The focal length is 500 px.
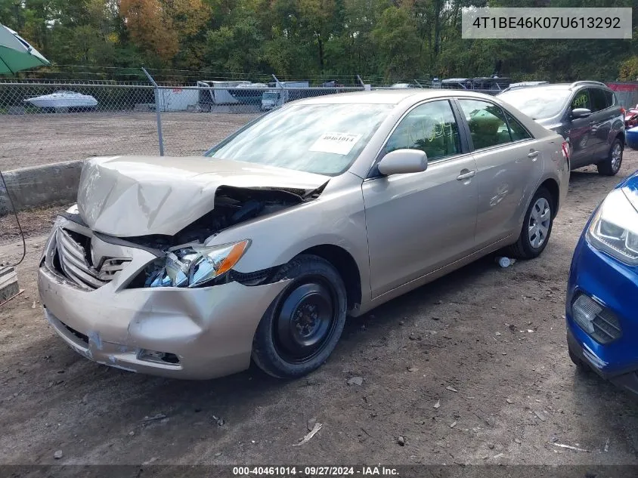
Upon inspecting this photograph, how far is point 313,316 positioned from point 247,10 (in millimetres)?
51659

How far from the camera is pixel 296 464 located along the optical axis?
7.68 feet

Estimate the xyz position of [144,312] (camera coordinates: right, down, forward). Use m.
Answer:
(-0.86, 0.36, 2.47)

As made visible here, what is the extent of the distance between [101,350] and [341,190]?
5.33ft

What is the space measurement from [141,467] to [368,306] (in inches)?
65.3

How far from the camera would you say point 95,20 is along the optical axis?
41578 mm

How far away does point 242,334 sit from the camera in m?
2.60

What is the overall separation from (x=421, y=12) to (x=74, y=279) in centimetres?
5200

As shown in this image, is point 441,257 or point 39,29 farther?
point 39,29

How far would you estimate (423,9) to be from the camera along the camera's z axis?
48.1 m

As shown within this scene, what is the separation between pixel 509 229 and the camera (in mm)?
4538

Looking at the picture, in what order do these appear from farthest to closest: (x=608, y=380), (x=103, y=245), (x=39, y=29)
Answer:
(x=39, y=29) → (x=103, y=245) → (x=608, y=380)

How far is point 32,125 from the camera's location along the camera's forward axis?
24.1 m

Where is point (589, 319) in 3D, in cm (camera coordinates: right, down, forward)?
(131, 39, 243)

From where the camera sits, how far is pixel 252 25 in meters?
44.9

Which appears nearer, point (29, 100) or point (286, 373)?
point (286, 373)

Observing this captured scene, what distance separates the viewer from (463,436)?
8.23 feet

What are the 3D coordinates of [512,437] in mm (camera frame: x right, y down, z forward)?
(960, 989, 2501)

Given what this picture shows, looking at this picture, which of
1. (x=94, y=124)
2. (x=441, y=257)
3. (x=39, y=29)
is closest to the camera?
(x=441, y=257)

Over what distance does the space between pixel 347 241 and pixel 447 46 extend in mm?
48672

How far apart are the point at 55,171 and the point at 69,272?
4727 mm

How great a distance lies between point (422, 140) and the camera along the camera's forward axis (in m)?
3.78

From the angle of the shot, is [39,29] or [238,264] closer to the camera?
[238,264]
